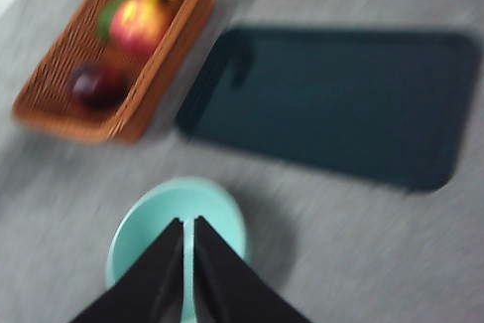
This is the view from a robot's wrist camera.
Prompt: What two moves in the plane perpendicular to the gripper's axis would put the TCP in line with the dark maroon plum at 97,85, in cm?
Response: Left: 10.4 cm, down: 7.4 cm.

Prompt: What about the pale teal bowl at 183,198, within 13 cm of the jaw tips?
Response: No.

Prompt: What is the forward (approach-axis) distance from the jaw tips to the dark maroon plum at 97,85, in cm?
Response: 39.9 cm.

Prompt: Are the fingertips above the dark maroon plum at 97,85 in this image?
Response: No.

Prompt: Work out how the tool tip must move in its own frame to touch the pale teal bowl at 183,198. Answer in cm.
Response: Left: 0.3 cm, down: 12.8 cm, forward: 23.5 cm.

